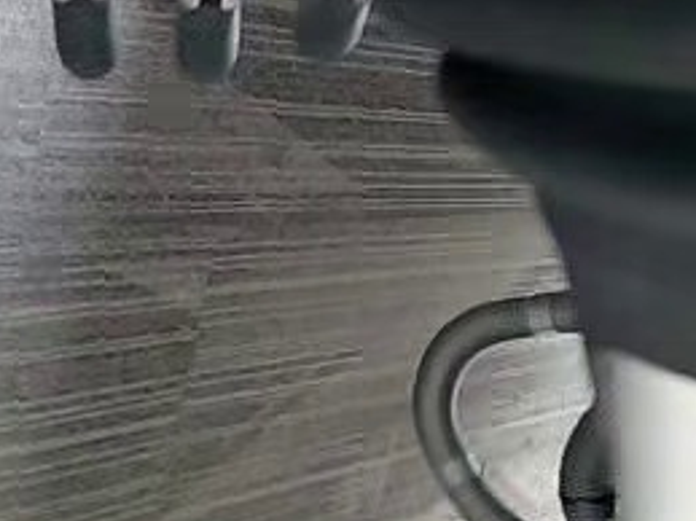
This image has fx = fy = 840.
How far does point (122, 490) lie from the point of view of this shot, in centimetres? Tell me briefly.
Roughly 99.7 cm.
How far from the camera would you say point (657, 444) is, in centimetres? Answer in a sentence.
Its depth is about 8.5 cm.
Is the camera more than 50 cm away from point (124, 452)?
yes
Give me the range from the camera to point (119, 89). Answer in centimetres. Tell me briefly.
About 73.6 cm from the camera.
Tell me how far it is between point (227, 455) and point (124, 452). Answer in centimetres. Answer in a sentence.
I get 16.6 cm.
